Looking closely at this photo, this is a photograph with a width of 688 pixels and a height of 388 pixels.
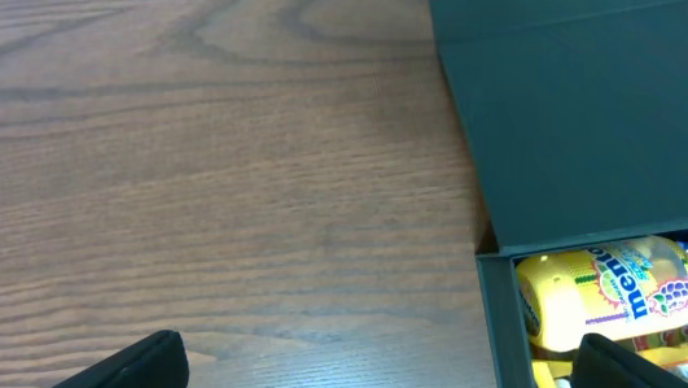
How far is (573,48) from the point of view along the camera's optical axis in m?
0.294

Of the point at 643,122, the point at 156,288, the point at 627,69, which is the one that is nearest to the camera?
the point at 643,122

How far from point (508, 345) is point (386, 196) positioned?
0.131 meters

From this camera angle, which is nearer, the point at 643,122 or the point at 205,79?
the point at 643,122

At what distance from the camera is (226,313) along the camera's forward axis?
315 mm

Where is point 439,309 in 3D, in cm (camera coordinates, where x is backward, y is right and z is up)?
(-29.6, 6.9, -8.3)

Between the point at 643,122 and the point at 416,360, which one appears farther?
the point at 416,360

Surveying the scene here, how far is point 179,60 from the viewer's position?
34.7 centimetres

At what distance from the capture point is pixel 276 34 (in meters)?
0.340

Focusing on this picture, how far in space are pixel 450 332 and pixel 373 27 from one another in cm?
23.7

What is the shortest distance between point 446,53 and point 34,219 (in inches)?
13.51

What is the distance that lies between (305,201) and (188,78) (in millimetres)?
137

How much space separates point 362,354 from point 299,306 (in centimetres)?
5.7

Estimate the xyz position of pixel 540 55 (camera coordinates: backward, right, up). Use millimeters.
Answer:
(-295, 142, 100)

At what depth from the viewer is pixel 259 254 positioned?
318 mm

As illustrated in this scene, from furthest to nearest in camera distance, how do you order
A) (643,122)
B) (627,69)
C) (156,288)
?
(156,288) > (627,69) > (643,122)

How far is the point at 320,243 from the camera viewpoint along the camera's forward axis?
313mm

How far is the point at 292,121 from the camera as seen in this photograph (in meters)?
0.329

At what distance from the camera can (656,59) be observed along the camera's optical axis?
274mm

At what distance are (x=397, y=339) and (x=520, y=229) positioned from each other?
0.416 feet

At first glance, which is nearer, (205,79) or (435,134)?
(435,134)

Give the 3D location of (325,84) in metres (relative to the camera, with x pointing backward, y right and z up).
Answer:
(-0.329, -0.013, 0.084)

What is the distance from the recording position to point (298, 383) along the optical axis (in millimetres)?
301
